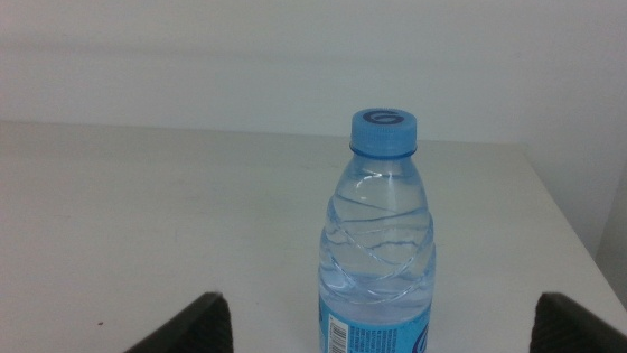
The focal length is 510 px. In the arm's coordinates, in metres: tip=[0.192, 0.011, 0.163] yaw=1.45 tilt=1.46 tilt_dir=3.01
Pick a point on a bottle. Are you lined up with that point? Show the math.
Bottle: at (376, 268)
Spot straight below the gripper: below the picture
Error right in the picture ~ 0.005 m
Error up in the picture ~ 0.111 m
Picture right, in the arm's axes = (cos(yaw), sin(yaw)) = (cos(1.45), sin(1.45)) = (0.121, 0.993)
Picture up, in the arm's axes = (-sin(yaw), cos(yaw)) = (-0.993, 0.121)
Move = error right * picture right + error up * picture up = 0.005 * (0.121, 0.993) + 0.111 * (-0.993, 0.121) = (-0.110, 0.018) m
New position = tip + move = (0.192, 0.011) + (-0.110, 0.018) = (0.082, 0.029) m
Distance to move = sqrt((-0.110)**2 + 0.018**2) = 0.111 m
Lined up (within 0.02 m)? 0.111 >= 0.02, so no
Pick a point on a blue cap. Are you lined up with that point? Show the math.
Blue cap: at (382, 127)
Spot straight below the gripper: below the picture
Error right in the picture ~ 0.004 m
Error up in the picture ~ 0.126 m
Picture right, in the arm's axes = (cos(yaw), sin(yaw)) = (cos(1.45), sin(1.45)) = (0.121, 0.993)
Picture up, in the arm's axes = (-sin(yaw), cos(yaw)) = (-0.993, 0.121)
Move = error right * picture right + error up * picture up = 0.004 * (0.121, 0.993) + 0.126 * (-0.993, 0.121) = (-0.125, 0.019) m
New position = tip + move = (0.192, 0.011) + (-0.125, 0.019) = (0.067, 0.030) m
Distance to move = sqrt((-0.125)**2 + 0.019**2) = 0.126 m
Lined up (within 0.02 m)? 0.126 >= 0.02, so no
